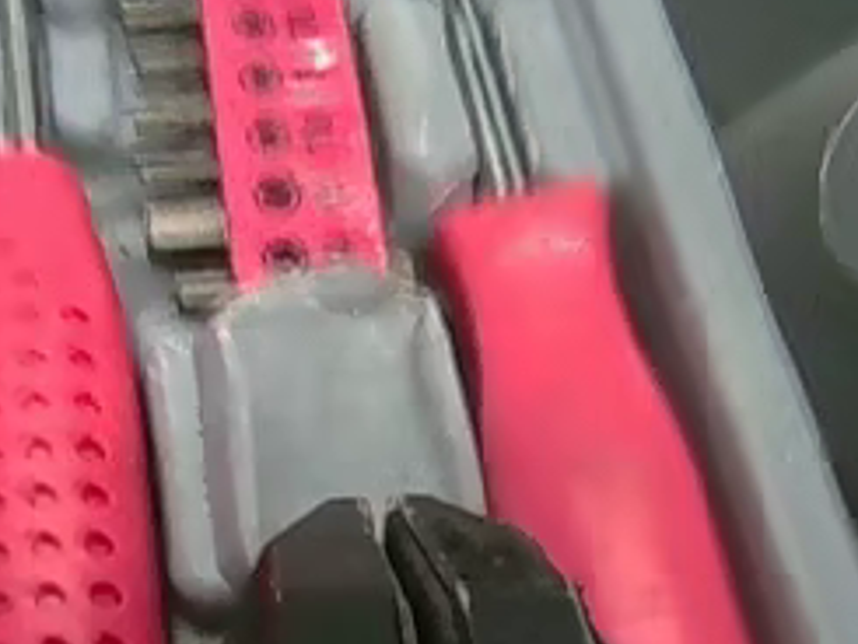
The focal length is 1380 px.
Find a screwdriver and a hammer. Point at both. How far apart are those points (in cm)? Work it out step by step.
Screwdriver: at (611, 442), depth ≈ 12.5 cm
Hammer: at (15, 544), depth ≈ 12.0 cm
Gap in the image plane ≈ 5.4 cm
Depth gap = 12.5 - 12.0 = 0.5 cm
Distance = sqrt(gap in the image plane^2 + depth gap^2) = sqrt(5.4^2 + 0.5^2) = 5.4 cm
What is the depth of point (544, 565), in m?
0.080
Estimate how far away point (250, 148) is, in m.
0.146
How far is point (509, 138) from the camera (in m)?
0.153
